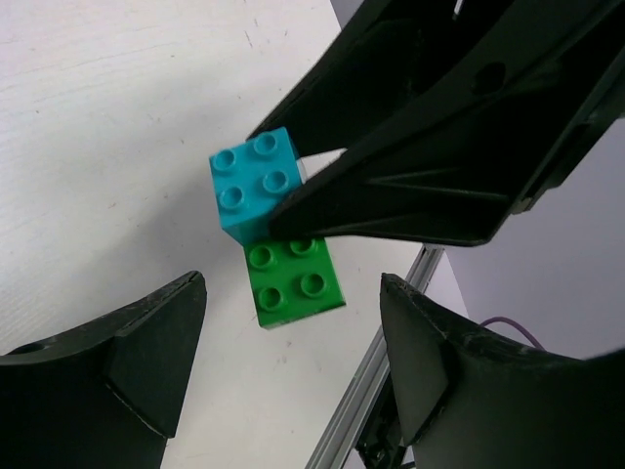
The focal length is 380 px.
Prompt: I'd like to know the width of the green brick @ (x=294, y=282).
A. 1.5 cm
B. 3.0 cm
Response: B.

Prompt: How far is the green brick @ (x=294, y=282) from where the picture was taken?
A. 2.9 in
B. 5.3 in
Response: B.

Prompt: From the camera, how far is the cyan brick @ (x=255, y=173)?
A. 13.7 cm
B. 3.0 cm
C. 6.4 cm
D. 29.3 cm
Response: A.

